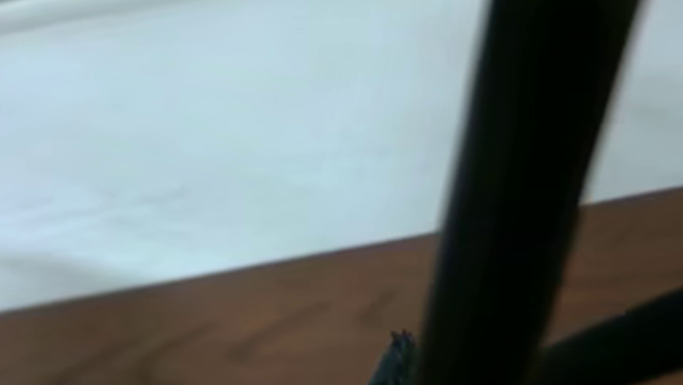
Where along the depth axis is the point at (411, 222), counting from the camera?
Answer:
roughly 0.729 m
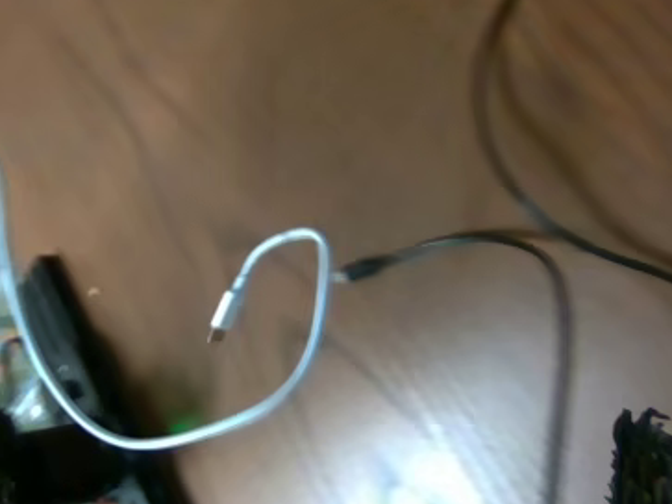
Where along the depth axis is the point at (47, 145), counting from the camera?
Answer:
roughly 0.592 m
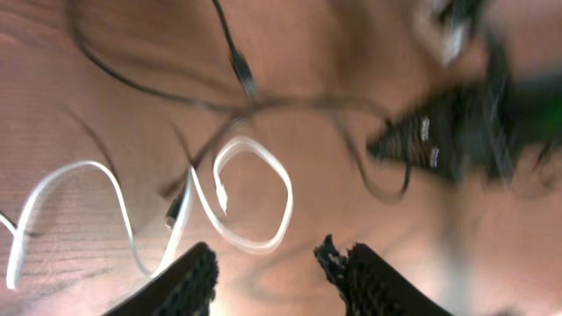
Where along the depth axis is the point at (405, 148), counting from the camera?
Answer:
roughly 0.228 m
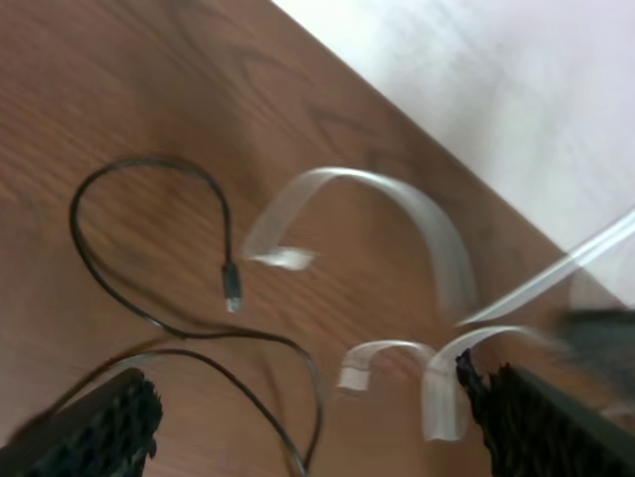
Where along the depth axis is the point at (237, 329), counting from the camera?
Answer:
roughly 0.408 m
